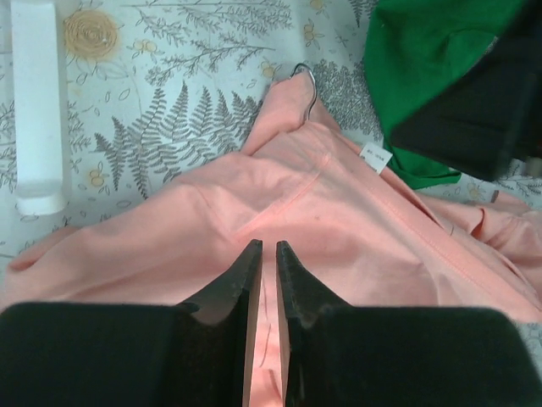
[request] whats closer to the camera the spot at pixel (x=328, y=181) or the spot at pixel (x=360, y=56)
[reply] spot at pixel (x=328, y=181)
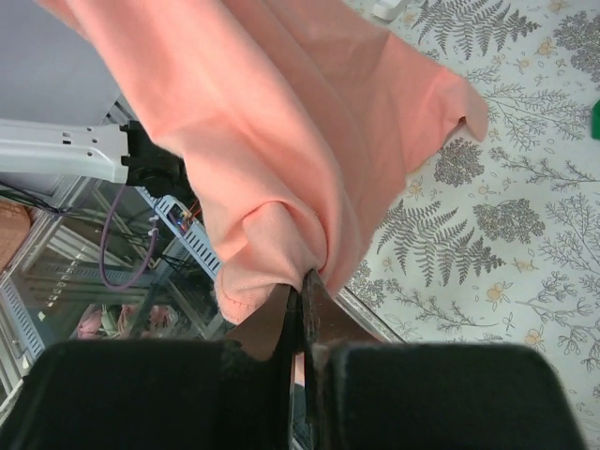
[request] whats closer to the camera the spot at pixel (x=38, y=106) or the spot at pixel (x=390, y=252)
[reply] spot at pixel (x=390, y=252)
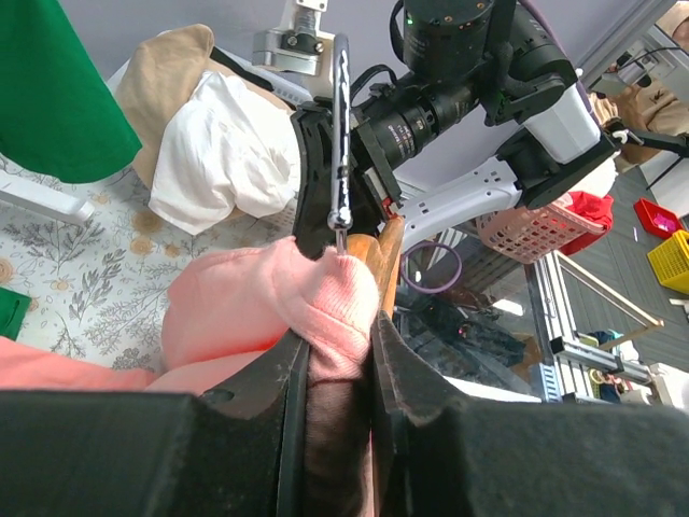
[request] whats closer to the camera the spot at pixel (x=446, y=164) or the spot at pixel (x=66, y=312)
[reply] spot at pixel (x=66, y=312)
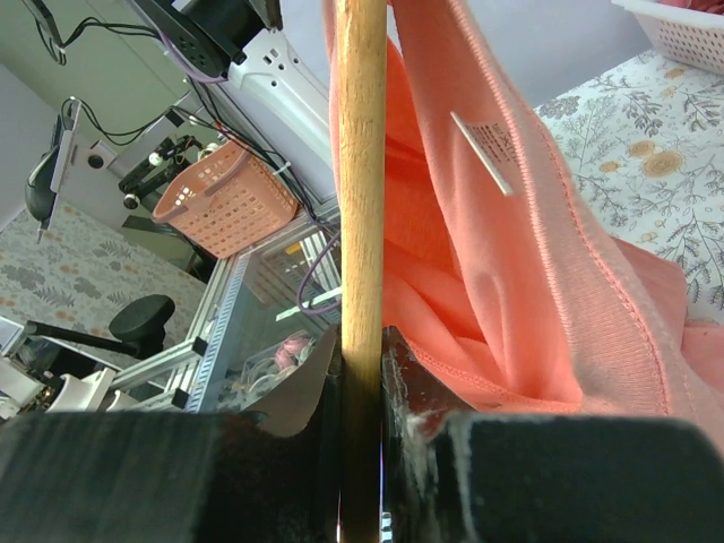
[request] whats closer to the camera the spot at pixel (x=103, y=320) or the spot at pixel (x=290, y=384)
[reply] spot at pixel (x=290, y=384)
